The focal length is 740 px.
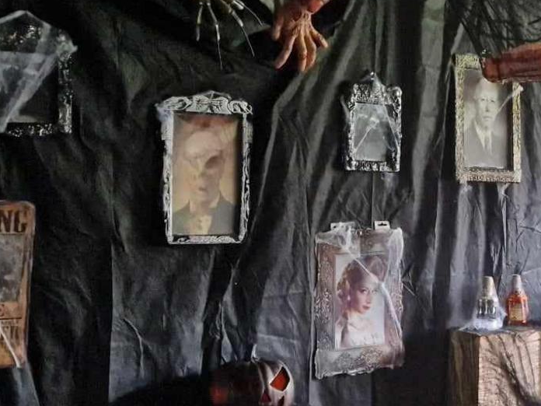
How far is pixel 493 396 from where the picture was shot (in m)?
1.95

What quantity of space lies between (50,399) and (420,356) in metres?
0.96

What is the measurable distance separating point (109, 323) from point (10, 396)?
0.24 metres

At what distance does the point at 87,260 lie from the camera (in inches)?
63.1

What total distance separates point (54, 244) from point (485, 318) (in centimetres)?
115

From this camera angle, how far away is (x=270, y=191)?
1.80 m

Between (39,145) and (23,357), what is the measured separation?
0.43 metres

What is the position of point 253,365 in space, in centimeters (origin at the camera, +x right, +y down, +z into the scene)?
(-4, 35, 165)

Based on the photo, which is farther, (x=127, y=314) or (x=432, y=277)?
(x=432, y=277)

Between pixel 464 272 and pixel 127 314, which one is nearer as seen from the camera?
pixel 127 314

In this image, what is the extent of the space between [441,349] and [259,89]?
2.87ft

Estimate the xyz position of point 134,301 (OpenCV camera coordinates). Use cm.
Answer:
(-30, 21, 165)

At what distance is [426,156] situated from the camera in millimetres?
2022

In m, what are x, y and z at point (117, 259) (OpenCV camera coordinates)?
(-0.33, 0.12, 1.63)

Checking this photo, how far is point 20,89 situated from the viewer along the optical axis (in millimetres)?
1510

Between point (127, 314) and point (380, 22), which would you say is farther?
point (380, 22)

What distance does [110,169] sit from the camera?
1614mm

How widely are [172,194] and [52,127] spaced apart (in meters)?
0.31

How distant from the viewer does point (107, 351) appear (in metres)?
1.61

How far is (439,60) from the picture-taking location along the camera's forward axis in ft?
6.65

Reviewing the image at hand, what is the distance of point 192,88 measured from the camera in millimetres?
1701
